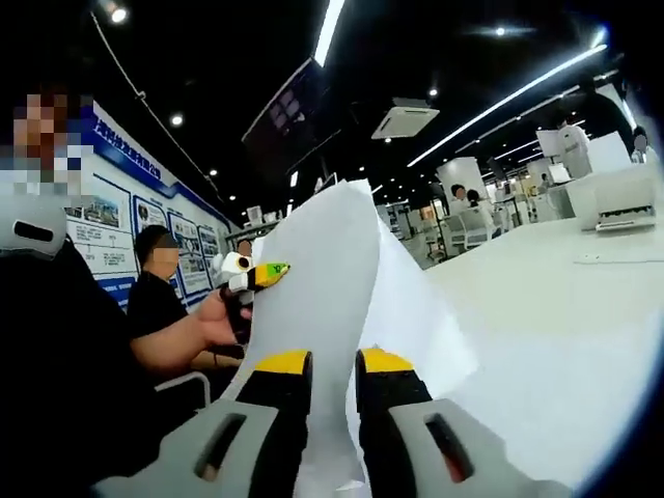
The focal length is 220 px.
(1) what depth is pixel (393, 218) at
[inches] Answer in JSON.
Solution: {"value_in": 199.1}
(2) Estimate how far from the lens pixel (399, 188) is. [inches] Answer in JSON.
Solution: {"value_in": 204.0}
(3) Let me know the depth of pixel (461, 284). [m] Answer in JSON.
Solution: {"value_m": 0.407}
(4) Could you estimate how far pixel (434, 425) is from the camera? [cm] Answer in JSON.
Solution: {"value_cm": 4.9}
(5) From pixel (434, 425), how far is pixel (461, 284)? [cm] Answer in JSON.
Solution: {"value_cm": 43.2}
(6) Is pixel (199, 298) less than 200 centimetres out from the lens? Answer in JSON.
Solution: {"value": false}
